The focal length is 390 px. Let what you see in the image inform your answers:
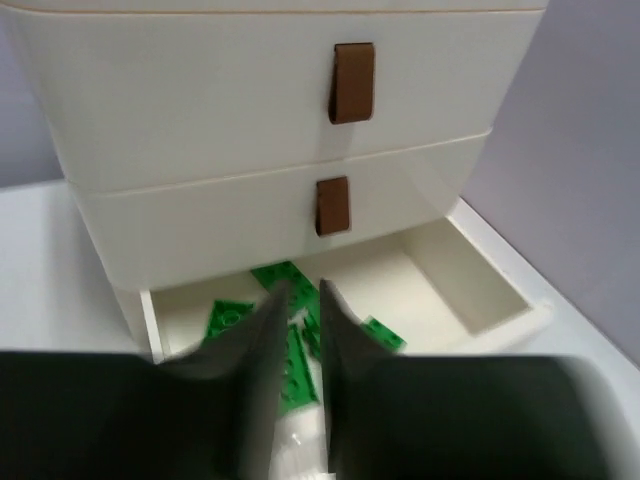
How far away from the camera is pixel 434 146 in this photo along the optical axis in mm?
253

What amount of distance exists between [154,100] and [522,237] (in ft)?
1.242

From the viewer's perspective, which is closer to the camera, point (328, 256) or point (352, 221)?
point (352, 221)

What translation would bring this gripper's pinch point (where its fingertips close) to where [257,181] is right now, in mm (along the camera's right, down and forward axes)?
(-28, -52, 63)

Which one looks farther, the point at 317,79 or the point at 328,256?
the point at 328,256

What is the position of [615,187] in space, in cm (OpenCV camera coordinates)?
(24.2, -4.8, 31.7)

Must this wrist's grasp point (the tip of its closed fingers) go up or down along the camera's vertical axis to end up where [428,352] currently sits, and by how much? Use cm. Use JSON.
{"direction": "down", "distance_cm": 6.8}

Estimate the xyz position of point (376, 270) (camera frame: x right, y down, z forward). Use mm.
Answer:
(51, 22, 358)

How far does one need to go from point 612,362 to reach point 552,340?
0.050m

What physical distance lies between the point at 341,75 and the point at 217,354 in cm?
14.8

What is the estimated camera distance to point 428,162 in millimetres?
262

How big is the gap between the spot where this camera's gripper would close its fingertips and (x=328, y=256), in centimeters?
21.3

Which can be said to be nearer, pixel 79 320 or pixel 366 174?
pixel 366 174

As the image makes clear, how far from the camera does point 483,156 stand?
0.431 meters

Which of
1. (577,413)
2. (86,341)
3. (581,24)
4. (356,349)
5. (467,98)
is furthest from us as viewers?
(581,24)

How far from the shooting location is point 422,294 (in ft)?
1.139

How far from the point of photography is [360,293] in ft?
1.112

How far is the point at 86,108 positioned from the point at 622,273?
0.399 m

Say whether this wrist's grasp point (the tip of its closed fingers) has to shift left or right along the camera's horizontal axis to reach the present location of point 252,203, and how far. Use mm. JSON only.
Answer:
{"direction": "left", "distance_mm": 32}

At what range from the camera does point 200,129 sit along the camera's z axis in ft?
0.587

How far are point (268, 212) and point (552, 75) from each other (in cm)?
29.0

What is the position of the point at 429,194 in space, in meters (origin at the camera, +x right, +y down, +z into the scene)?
(0.081, -0.038, 0.290)

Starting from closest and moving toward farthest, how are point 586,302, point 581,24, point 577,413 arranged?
point 577,413 < point 581,24 < point 586,302

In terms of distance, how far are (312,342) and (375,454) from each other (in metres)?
0.269

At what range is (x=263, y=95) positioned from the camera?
18.0 centimetres

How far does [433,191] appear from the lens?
28.9 centimetres

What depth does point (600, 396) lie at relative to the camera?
30.2 centimetres
